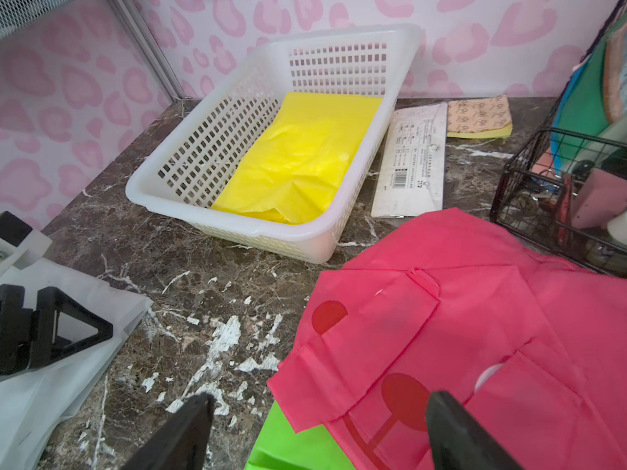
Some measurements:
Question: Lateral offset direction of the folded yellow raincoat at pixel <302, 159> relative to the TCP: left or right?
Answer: left

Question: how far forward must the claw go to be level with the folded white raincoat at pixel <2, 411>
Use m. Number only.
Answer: 0.114

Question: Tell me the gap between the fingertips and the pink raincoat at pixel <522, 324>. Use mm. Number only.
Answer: 202

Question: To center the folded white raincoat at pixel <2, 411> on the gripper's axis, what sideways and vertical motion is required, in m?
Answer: 0.306 to the left, then 0.166 down

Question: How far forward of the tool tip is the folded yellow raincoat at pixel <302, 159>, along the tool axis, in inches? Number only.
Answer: 12.7

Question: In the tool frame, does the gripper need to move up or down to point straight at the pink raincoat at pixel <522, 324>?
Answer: down

